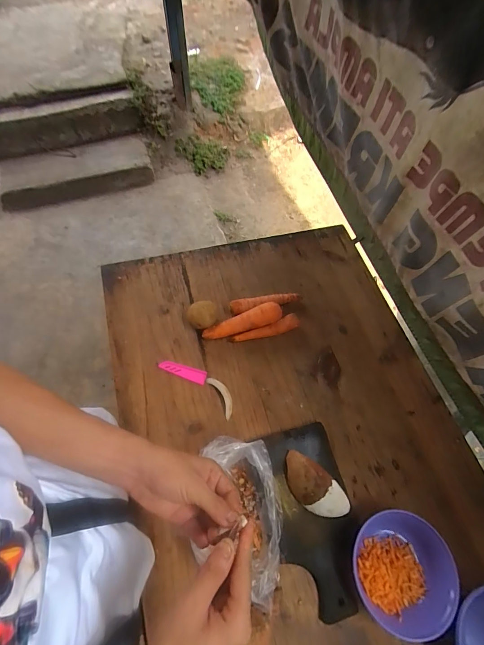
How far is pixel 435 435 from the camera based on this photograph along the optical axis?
2.082 ft

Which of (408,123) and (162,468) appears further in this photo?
(408,123)

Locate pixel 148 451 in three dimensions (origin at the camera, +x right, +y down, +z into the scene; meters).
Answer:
(-0.099, 0.137, 0.351)

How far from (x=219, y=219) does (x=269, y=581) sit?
77.17 inches

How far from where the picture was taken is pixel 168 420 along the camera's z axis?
0.59m

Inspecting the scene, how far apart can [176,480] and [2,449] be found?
15.7cm

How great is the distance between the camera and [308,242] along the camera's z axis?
84.6 centimetres

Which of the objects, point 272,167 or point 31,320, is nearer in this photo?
point 31,320

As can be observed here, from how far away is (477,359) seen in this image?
81.6cm

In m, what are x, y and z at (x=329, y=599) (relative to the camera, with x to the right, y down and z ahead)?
(0.129, 0.410, 0.488)

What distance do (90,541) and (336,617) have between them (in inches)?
15.08

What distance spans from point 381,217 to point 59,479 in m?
1.06

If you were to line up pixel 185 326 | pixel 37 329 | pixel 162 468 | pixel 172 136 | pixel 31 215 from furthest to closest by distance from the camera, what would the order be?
pixel 172 136 → pixel 31 215 → pixel 37 329 → pixel 185 326 → pixel 162 468

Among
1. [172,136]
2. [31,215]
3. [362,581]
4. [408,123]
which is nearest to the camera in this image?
[362,581]

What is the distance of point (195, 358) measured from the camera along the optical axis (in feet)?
2.12

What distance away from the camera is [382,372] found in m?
0.69

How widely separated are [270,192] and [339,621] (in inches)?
94.37

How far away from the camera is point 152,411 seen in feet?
1.95

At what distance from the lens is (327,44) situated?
1059 mm

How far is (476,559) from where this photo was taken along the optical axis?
54.0cm

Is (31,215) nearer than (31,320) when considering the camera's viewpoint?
No

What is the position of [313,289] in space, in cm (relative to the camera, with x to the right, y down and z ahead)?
(16.6, -7.6, 76.6)

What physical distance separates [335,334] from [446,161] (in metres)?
0.46
